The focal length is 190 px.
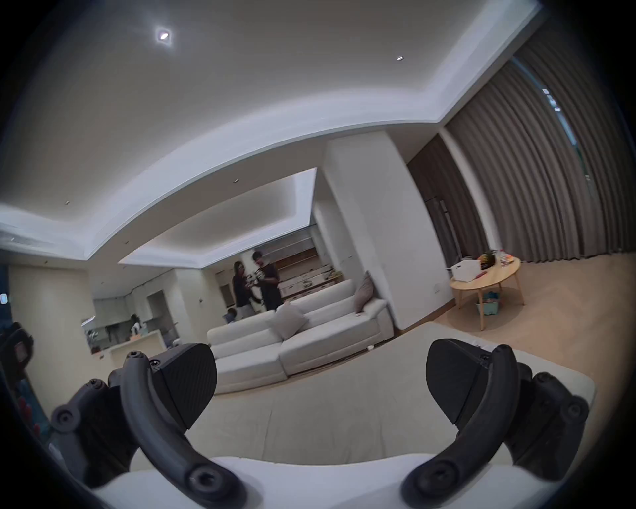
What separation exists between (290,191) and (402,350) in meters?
3.462

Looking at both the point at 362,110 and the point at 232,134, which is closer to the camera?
the point at 232,134

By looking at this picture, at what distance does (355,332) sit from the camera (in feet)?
6.239

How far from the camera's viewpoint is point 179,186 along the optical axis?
160.2cm

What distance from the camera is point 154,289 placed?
159.86 inches

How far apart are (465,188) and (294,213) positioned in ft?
14.017

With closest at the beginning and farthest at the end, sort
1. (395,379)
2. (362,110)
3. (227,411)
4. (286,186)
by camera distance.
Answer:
(395,379), (227,411), (362,110), (286,186)

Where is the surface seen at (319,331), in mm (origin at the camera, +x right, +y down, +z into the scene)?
(28, 911, 2131)

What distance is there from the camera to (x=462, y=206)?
255.6 centimetres

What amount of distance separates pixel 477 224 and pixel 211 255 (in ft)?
22.764

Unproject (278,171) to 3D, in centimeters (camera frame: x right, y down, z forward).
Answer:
(-49.7, -106.5, 221.9)

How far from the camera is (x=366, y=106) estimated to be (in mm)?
1855

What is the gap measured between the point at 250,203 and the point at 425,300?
11.054 ft

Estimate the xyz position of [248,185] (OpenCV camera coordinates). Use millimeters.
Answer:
(-902, -909, 2248)

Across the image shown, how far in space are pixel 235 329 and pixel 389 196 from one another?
2.668 meters

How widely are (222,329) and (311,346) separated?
58.19 inches

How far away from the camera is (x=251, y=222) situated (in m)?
4.603

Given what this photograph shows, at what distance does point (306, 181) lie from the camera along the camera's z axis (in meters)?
3.146

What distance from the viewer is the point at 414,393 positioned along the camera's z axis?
0.559m

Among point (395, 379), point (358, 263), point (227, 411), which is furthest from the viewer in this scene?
point (358, 263)

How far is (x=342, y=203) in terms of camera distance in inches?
90.44

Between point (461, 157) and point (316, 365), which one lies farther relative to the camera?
point (461, 157)
